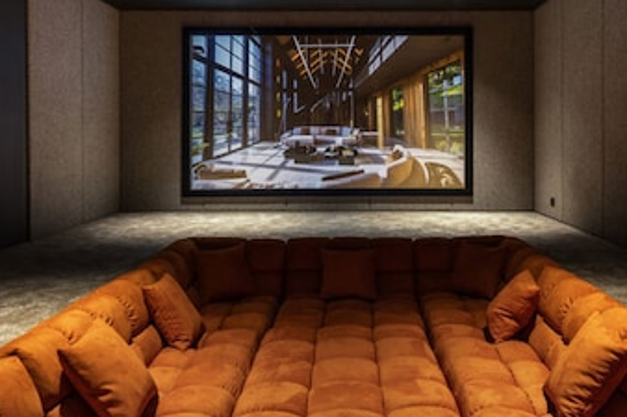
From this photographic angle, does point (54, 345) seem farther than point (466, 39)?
No

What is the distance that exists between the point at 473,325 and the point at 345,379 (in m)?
0.91

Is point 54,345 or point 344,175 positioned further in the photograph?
point 344,175

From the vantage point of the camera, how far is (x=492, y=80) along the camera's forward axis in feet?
29.1

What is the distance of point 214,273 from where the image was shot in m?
3.32

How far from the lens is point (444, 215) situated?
8488 mm

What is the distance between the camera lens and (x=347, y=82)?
357 inches

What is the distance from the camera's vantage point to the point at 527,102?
8.93 m

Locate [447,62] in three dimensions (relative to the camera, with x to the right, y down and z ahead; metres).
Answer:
(2.20, -2.40, 9.03)

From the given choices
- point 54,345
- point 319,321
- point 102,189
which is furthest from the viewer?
point 102,189

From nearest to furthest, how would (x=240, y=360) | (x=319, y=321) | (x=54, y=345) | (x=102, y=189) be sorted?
1. (x=54, y=345)
2. (x=240, y=360)
3. (x=319, y=321)
4. (x=102, y=189)

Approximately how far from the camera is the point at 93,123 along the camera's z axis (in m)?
8.19

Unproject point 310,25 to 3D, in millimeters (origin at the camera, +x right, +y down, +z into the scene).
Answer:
(-43, -2949, 8828)

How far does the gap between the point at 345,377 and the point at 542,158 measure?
7272 millimetres

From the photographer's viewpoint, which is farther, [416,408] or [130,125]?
[130,125]

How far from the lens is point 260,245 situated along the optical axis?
352cm

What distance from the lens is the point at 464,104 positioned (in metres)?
8.98

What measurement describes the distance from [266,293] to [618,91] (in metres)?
4.91

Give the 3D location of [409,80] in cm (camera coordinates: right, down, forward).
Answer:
(160, -215, 927)

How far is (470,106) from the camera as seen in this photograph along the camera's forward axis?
8.96 metres

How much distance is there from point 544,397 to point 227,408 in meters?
1.17

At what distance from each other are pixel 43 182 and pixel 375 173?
193 inches

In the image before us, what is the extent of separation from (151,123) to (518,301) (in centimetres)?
752
